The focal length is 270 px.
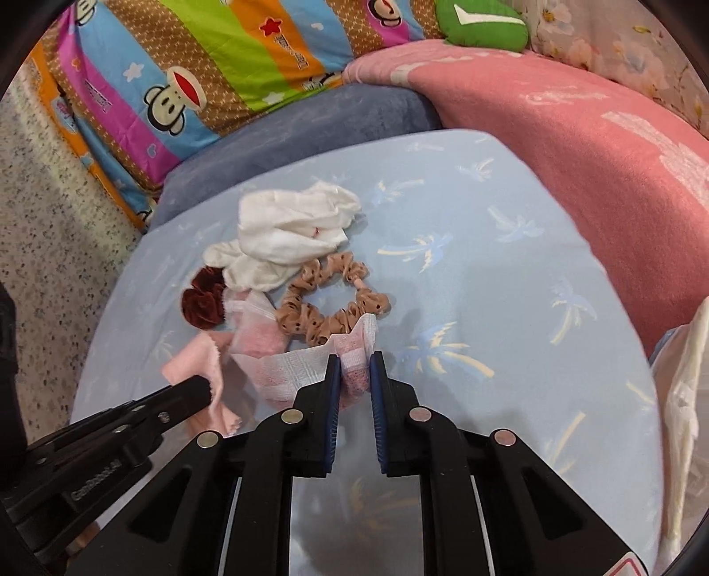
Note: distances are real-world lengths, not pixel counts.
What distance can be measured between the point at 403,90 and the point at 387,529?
733 mm

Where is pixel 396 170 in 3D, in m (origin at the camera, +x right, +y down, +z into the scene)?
(0.043, -0.137, 0.272)

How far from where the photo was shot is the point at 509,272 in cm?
16.9

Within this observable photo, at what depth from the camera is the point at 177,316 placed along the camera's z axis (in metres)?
0.24

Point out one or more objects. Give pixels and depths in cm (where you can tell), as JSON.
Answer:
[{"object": "light blue palm-print sheet", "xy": [487, 266], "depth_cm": 17.6}, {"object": "tan dotted scrunchie", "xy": [328, 301], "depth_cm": 19.6}, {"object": "crumpled white cloth", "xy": [288, 239], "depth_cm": 18.4}, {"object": "grey-blue cushion", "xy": [288, 132], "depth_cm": 50.8}, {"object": "striped cartoon pillow", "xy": [199, 58]}, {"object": "pink blanket", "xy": [576, 132]}]

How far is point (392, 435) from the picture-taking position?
74 millimetres

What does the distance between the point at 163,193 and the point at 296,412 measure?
776 mm

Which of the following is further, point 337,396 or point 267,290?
point 267,290

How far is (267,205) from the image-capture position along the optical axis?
18.1 centimetres

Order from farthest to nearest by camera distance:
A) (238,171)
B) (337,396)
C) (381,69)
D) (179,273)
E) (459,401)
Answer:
(381,69) → (238,171) → (179,273) → (459,401) → (337,396)

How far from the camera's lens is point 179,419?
0.10 m

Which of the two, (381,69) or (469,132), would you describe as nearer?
(469,132)

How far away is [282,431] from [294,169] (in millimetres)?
353

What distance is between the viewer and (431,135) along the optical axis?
0.31m

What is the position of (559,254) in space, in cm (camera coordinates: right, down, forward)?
(15.2, -3.3, 16.4)

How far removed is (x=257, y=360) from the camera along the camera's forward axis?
0.14m

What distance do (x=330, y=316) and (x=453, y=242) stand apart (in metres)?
0.11

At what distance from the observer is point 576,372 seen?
118 millimetres
